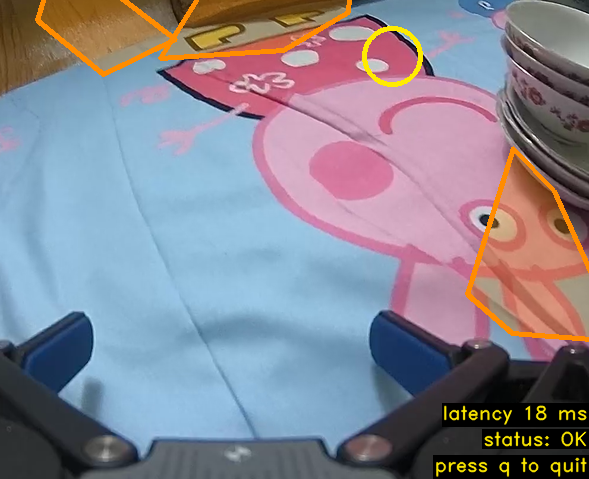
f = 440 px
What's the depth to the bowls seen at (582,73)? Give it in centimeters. 15.5
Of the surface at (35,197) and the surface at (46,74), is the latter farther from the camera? yes
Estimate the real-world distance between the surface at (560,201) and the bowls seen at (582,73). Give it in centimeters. 7.6
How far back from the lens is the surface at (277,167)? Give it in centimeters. 23.3
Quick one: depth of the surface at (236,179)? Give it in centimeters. 22.9
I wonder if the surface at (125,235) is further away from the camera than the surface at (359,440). yes
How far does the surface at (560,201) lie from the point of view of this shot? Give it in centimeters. 20.9
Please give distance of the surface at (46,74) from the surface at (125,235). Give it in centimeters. 30.6
